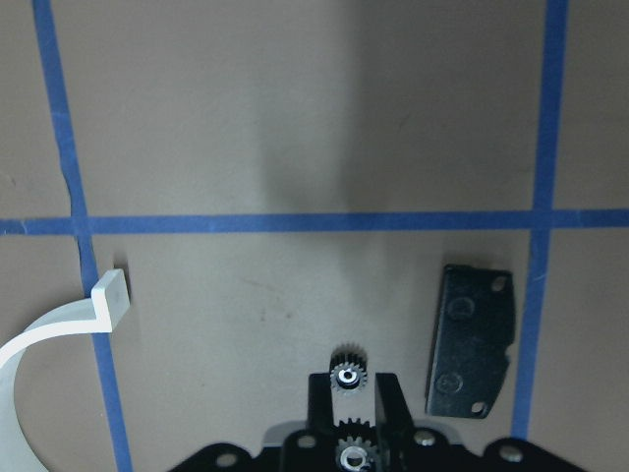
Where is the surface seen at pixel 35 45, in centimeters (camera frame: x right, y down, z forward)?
(-13.6, -9.3, 21.9)

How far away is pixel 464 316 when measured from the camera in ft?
0.78

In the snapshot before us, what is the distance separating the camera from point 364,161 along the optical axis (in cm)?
22.8

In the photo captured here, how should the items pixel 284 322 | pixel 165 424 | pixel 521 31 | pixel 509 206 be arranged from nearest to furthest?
1. pixel 521 31
2. pixel 509 206
3. pixel 284 322
4. pixel 165 424

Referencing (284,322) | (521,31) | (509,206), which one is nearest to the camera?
(521,31)

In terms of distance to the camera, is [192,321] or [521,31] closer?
[521,31]

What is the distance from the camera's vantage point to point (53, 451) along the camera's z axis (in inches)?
11.28

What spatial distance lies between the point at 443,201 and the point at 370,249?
4.5cm

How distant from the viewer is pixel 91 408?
0.906 ft

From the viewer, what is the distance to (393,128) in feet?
0.73

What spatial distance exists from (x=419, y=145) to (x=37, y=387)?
0.860ft

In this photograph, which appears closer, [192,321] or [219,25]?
[219,25]

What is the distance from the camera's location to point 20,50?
8.64 inches

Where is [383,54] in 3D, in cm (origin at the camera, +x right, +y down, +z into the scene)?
(3.1, -8.6, 21.4)

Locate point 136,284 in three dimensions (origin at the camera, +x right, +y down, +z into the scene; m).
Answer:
(-0.100, 0.026, 0.252)

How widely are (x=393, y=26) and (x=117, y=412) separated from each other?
265 millimetres

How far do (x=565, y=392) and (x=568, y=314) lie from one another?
0.163ft

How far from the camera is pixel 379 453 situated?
0.353ft

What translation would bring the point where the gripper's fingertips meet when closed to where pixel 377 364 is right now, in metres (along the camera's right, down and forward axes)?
(0.022, 0.015, 0.100)

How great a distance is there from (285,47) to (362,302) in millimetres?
136

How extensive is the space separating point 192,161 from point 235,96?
39mm

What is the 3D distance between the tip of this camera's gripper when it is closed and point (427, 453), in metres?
0.05

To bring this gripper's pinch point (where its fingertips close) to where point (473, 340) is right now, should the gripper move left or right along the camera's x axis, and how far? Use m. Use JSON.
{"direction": "right", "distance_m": 0.070}

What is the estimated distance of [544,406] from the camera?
26.4 cm

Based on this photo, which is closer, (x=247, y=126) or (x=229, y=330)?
(x=247, y=126)

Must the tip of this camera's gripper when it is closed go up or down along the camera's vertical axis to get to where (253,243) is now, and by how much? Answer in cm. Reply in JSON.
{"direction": "up", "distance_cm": 5.5}

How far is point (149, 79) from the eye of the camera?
22.1 cm
